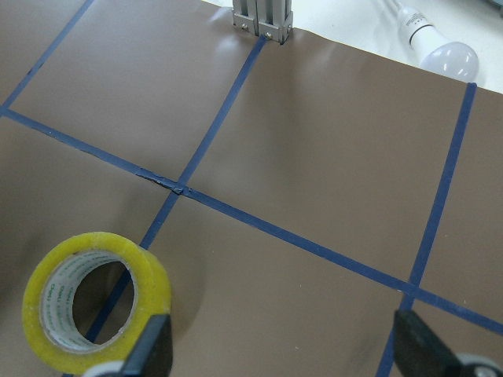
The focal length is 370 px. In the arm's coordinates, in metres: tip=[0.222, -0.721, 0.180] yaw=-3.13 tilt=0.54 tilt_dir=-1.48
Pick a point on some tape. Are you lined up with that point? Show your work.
Tape: at (53, 335)
Spot straight below the gripper: (279, 339)
Error right in the image ~ -0.183 m
Error up in the image ~ 0.003 m
Image right, in the arm's axes = (cos(yaw), sin(yaw)) = (cos(-3.13), sin(-3.13)) = (-1.000, -0.012)
Image up, in the arm's axes = (-sin(yaw), cos(yaw)) = (0.012, -1.000)
Move = error right * image right + error up * image up = -0.183 * (-1.000, -0.012) + 0.003 * (0.012, -1.000) = (0.183, -0.001) m
Target = tip + move = (0.222, -0.721) + (0.183, -0.001) = (0.405, -0.722) m
Length of the move = sqrt(0.183**2 + (-0.001)**2) = 0.183 m
Lined up (within 0.02 m)? 0.183 >= 0.02, so no
